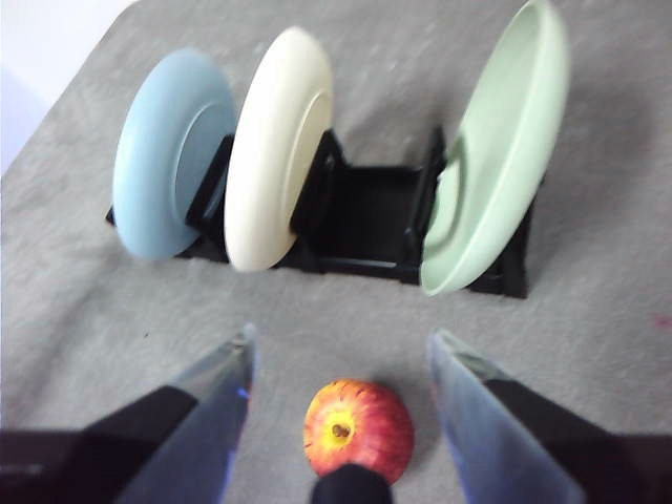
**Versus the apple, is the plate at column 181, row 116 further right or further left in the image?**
left

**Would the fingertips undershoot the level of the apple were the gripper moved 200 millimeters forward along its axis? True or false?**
false

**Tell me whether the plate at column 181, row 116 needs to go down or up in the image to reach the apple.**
down

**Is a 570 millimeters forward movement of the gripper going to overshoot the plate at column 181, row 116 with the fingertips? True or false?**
true

